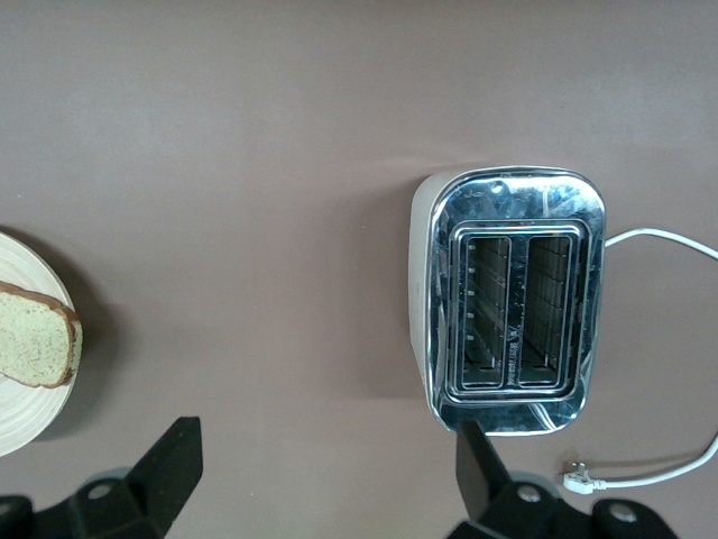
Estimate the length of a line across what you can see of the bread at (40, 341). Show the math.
Real size ~ 11.6 cm
Edges: (40, 294), (40, 385)
Size in pixels = 385 - 294 = 91 px
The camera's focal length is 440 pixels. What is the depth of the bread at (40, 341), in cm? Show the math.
Depth = focal length * real size / size in pixels = 440 * 11.6 / 91 = 56.1 cm
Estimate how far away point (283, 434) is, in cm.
60.9
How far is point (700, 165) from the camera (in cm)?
52.8
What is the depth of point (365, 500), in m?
0.633
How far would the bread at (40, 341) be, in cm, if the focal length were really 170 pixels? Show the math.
Depth = focal length * real size / size in pixels = 170 * 11.6 / 91 = 21.7 cm
